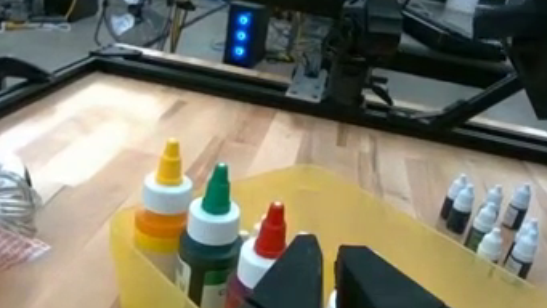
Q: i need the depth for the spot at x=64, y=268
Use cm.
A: 39.5
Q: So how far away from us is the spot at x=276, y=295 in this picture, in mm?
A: 75
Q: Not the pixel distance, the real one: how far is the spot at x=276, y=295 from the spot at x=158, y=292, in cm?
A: 23.1
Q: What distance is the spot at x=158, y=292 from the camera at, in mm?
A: 289
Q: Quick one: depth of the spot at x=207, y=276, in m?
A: 0.286
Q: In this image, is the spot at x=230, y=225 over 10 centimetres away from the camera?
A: yes
